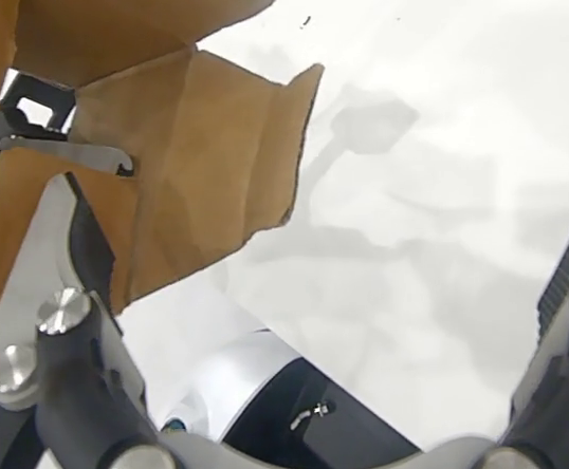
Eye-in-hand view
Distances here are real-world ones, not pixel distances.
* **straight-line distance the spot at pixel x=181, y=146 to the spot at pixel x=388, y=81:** 22 cm
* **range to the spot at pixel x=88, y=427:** 7 cm
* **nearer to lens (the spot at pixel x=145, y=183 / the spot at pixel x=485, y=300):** the spot at pixel x=145, y=183
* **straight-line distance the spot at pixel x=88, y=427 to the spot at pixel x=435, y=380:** 25 cm
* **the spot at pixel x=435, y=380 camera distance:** 29 cm
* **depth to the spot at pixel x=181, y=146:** 15 cm
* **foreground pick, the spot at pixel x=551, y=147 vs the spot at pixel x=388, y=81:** the spot at pixel x=551, y=147
